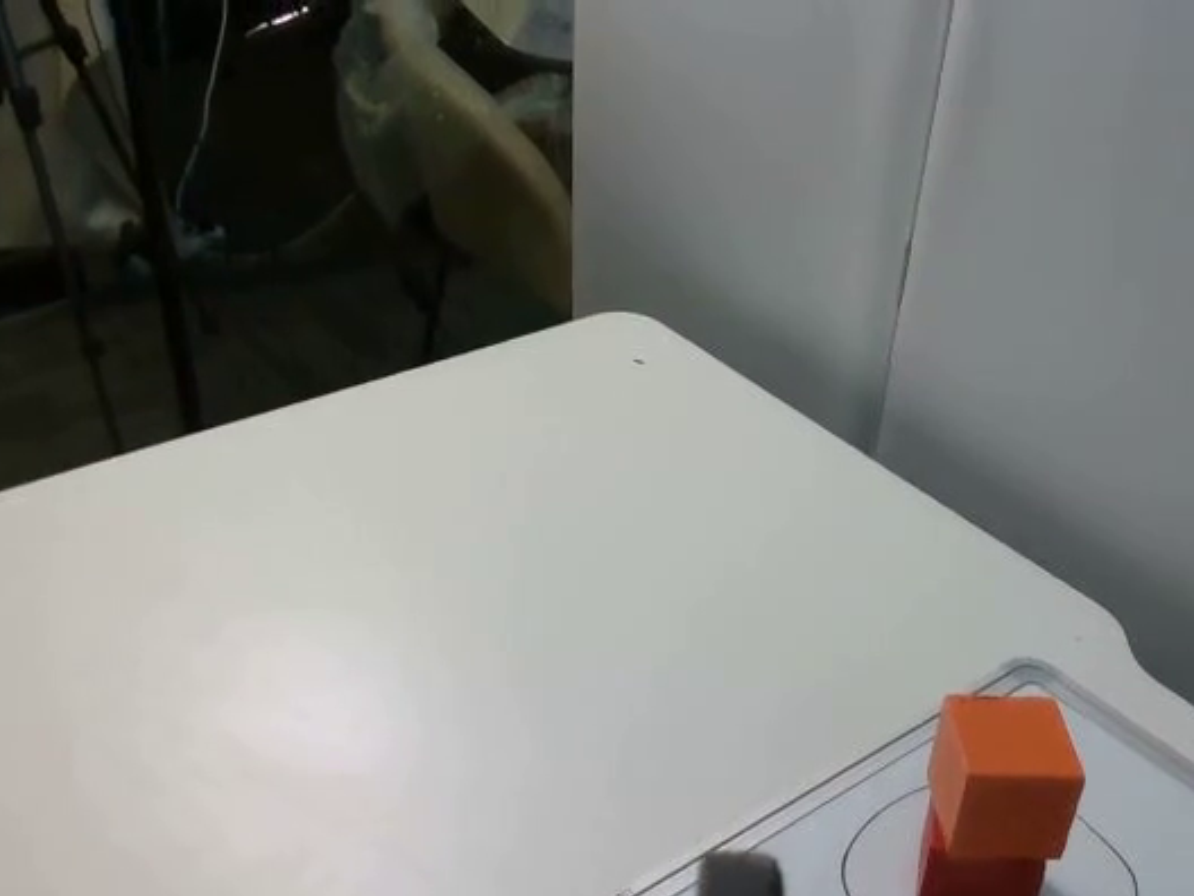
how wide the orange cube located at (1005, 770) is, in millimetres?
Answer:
Approx. 67 millimetres
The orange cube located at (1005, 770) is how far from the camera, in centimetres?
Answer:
Approx. 56 centimetres
